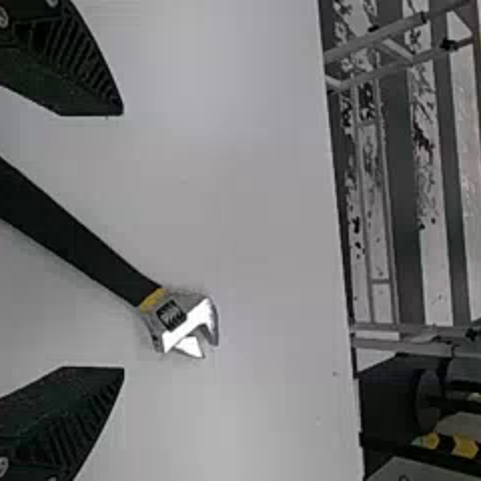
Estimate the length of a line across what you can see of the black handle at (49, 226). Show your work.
Actual size ≈ 2.2 cm
Opposite edges: (39, 241), (62, 209)
Size in pixels = √((62 − 39)² + (241 − 209)²) = 39 px
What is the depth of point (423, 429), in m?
2.233
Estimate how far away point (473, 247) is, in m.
3.083
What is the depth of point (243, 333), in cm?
35.5
